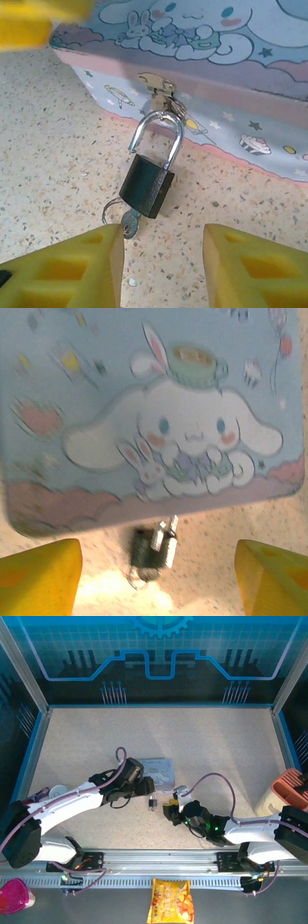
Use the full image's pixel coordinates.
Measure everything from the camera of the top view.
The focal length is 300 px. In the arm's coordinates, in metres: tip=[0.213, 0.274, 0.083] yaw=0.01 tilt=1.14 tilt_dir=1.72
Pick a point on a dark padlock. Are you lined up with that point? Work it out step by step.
Dark padlock: at (147, 185)
Where the gripper would land, going straight down: (207, 282)
Error right in the image ≈ -0.024 m
Error up in the image ≈ 0.047 m
Image right, in the arm's axes = (cos(yaw), sin(yaw)) = (cos(0.01), sin(0.01)) = (1.000, 0.010)
Image up, in the arm's axes = (-sin(yaw), cos(yaw)) = (-0.010, 1.000)
Move = error right * image right + error up * image up = -0.024 * (1.000, 0.010) + 0.047 * (-0.010, 1.000) = (-0.024, 0.047) m
Goal = tip + move = (0.213, 0.274) + (-0.024, 0.047) = (0.189, 0.321) m
Length of the move = sqrt((-0.024)^2 + 0.047^2) = 0.053 m
Lined up (within 0.02 m)? 0.053 >= 0.02, so no
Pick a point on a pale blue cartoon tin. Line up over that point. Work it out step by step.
Pale blue cartoon tin: at (234, 21)
Where the gripper would land, going straight down: (207, 282)
Error right in the image ≈ 0.039 m
Error up in the image ≈ 0.099 m
Image right, in the arm's axes = (cos(yaw), sin(yaw)) = (cos(0.01), sin(0.01)) = (1.000, 0.010)
Image up, in the arm's axes = (-sin(yaw), cos(yaw)) = (-0.010, 1.000)
Move = error right * image right + error up * image up = 0.039 * (1.000, 0.010) + 0.099 * (-0.010, 1.000) = (0.038, 0.099) m
Goal = tip + move = (0.213, 0.274) + (0.038, 0.099) = (0.251, 0.373) m
Length of the move = sqrt(0.038^2 + 0.099^2) = 0.106 m
Lined up already (within 0.02 m)? 0.106 >= 0.02, so no
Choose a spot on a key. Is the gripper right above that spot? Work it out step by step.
Key: at (129, 226)
Where the gripper would land, going straight down: (207, 282)
Error right in the image ≈ -0.042 m
Error up in the image ≈ 0.032 m
Image right, in the arm's axes = (cos(yaw), sin(yaw)) = (cos(0.01), sin(0.01)) = (1.000, 0.010)
Image up, in the arm's axes = (-sin(yaw), cos(yaw)) = (-0.010, 1.000)
Move = error right * image right + error up * image up = -0.042 * (1.000, 0.010) + 0.032 * (-0.010, 1.000) = (-0.042, 0.032) m
Goal = tip + move = (0.213, 0.274) + (-0.042, 0.032) = (0.171, 0.306) m
Length of the move = sqrt((-0.042)^2 + 0.032^2) = 0.053 m
Lined up (within 0.02 m)? 0.053 >= 0.02, so no
